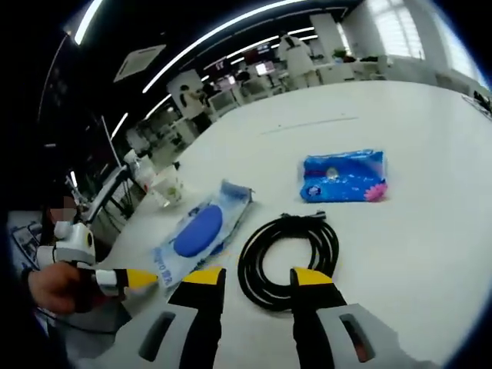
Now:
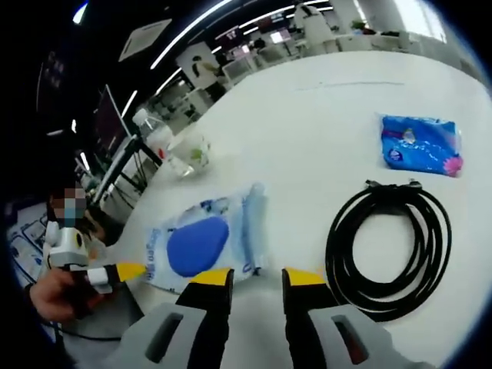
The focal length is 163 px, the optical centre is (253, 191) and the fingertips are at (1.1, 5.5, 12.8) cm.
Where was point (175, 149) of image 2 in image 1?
[157, 186]
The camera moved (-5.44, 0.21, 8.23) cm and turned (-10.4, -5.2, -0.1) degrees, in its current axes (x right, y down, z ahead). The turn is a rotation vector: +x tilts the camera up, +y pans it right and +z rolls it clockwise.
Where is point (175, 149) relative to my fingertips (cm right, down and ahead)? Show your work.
In image 1: (157, 186)
Lens distortion: too large to triangulate
Depth ≈ 24.9 cm
Right of the camera ≈ -13.3 cm
Down from the camera ≈ -7.2 cm
Offset = (right, down, depth) - fingertips = (-13.3, -7.2, 24.9) - (1.1, 5.5, 12.8) = (-14.4, -12.7, 12.1) cm
Between the fingers? no
